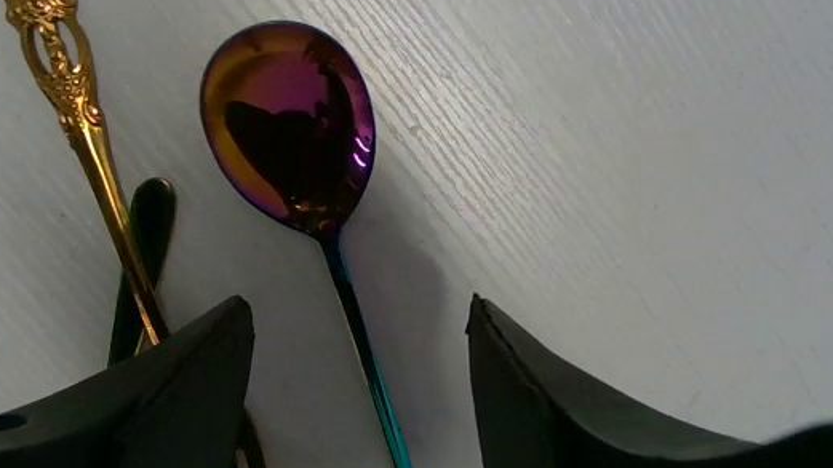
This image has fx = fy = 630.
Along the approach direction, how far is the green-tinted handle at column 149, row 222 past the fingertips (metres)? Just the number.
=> 0.023
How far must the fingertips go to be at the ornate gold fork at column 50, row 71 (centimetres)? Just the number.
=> 9.6
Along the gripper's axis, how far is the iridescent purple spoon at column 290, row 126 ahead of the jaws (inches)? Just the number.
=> 1.0
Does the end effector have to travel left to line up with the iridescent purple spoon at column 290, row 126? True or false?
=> True.
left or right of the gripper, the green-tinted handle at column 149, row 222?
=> left
